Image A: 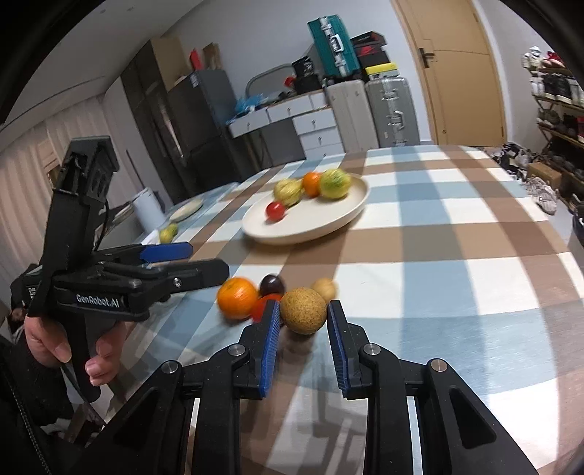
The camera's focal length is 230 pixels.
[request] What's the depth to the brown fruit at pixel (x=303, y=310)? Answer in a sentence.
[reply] The brown fruit at pixel (x=303, y=310) lies at roughly 121 mm from the camera.
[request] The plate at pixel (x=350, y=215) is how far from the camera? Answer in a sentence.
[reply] The plate at pixel (x=350, y=215) lies at roughly 268 mm from the camera.
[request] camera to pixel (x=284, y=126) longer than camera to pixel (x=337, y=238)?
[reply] Yes
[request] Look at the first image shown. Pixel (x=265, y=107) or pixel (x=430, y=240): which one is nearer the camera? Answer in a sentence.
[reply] Pixel (x=265, y=107) and pixel (x=430, y=240) differ in depth, and the closer of them is pixel (x=430, y=240).
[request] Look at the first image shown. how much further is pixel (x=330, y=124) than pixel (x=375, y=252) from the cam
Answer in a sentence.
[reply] The difference in camera distance, pixel (x=330, y=124) minus pixel (x=375, y=252), is 1486 mm.
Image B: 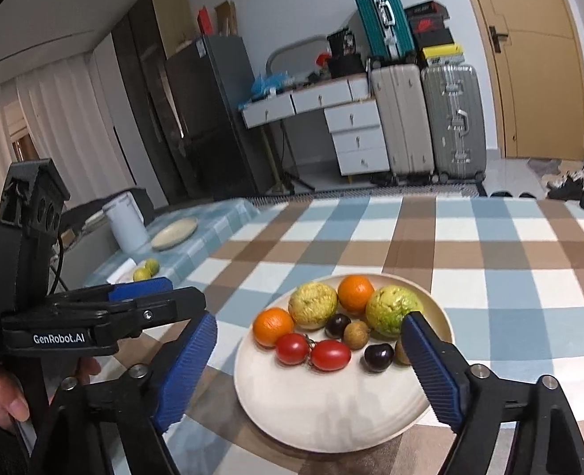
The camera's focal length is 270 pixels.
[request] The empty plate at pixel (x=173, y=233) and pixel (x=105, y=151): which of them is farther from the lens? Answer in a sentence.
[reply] Out of the empty plate at pixel (x=173, y=233) and pixel (x=105, y=151), the one further from the camera is pixel (x=105, y=151).
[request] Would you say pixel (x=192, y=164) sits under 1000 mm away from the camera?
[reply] No
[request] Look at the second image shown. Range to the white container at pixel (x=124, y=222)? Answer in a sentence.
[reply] The distance between the camera and the white container at pixel (x=124, y=222) comes out to 1010 mm.
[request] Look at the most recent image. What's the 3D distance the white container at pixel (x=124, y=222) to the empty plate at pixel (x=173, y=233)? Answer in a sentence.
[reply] The distance separating the white container at pixel (x=124, y=222) and the empty plate at pixel (x=173, y=233) is roughly 275 mm.
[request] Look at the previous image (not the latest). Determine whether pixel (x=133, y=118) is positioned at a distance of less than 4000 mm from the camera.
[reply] Yes
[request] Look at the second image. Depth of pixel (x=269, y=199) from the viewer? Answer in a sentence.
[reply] Seen from the camera, pixel (x=269, y=199) lies at a depth of 2278 mm.
